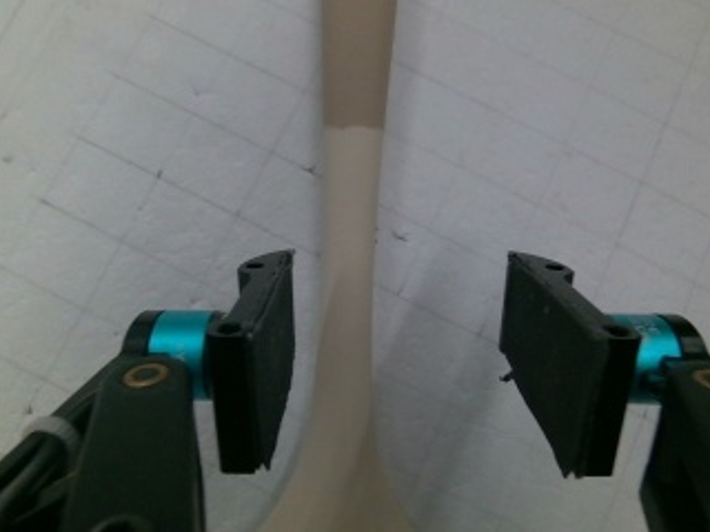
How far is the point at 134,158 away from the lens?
0.420 feet

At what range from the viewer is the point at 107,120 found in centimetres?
12.9

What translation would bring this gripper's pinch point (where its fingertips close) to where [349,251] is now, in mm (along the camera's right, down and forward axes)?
(-11, -11, 14)

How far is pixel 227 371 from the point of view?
0.236 feet

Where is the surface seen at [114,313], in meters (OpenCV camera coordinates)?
(-0.062, 0.012, 0.123)

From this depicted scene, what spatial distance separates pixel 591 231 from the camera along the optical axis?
13.2 centimetres

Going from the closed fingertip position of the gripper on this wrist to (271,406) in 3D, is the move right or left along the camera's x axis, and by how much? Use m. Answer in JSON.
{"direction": "left", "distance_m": 0.023}

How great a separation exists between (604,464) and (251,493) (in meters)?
0.084

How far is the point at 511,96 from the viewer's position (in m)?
0.135

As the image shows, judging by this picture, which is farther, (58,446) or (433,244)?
(433,244)

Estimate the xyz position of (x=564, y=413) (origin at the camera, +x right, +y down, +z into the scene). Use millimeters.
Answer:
(34, 24, 77)

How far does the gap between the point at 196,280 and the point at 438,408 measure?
0.071 meters

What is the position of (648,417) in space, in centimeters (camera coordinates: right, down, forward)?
(6.8, 3.5, 11.0)

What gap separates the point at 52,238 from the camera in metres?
0.125

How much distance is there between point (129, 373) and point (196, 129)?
0.082m

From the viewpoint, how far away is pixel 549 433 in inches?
3.24

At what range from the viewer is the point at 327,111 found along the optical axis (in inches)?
5.20

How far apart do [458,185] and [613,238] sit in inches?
1.78

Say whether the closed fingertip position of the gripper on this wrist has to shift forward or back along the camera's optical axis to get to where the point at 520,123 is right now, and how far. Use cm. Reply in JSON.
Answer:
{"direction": "forward", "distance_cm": 2.1}

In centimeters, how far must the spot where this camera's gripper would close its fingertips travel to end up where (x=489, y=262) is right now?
3.2

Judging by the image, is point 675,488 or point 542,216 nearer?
point 675,488

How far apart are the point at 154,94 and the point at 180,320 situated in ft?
0.261

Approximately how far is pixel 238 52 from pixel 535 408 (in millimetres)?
117

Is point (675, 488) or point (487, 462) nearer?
point (675, 488)

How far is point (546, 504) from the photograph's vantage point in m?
0.123
